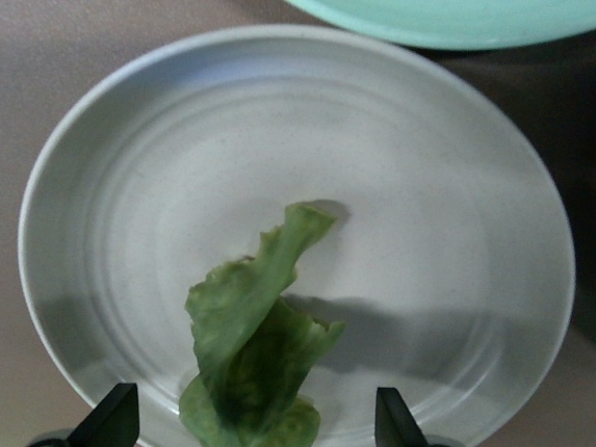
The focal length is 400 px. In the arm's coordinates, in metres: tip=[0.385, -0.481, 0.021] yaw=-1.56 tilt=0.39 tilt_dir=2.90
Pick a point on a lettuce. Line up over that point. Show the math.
Lettuce: pixel (254, 390)
Going straight down, the gripper lands at: (257, 406)
Gap right in the picture ≈ 0.001 m
Gap up in the picture ≈ 0.019 m
Picture right, in the arm's axes = (cos(yaw), sin(yaw)) = (cos(-1.56), sin(-1.56)) = (0.011, -1.000)
Picture up, in the arm's axes = (-sin(yaw), cos(yaw)) = (1.000, 0.011)
Move = gap right × picture right + gap up × picture up = 0.001 × (0.011, -1.000) + 0.019 × (1.000, 0.011) = (0.019, -0.001) m
Goal = tip + move = (0.385, -0.481) + (0.019, -0.001) = (0.404, -0.482) m
Length of the move = √(0.019² + (-0.001)²) = 0.019 m
Lined up to begin with (within 0.02 m)? 0.019 < 0.02, so yes
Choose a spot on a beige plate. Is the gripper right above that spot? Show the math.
Beige plate: pixel (446, 208)
Going straight down, the gripper lands at: (257, 406)
Gap right in the picture ≈ 0.066 m
Gap up in the picture ≈ 0.080 m
Picture right, in the arm's axes = (cos(yaw), sin(yaw)) = (cos(-1.56), sin(-1.56)) = (0.011, -1.000)
Picture up, in the arm's axes = (-sin(yaw), cos(yaw)) = (1.000, 0.011)
Move = gap right × picture right + gap up × picture up = 0.066 × (0.011, -1.000) + 0.080 × (1.000, 0.011) = (0.081, -0.065) m
Goal = tip + move = (0.385, -0.481) + (0.081, -0.065) = (0.466, -0.546) m
Length of the move = √(0.081² + (-0.065)²) = 0.104 m
Lined up (within 0.02 m)? 0.104 ≥ 0.02, so no
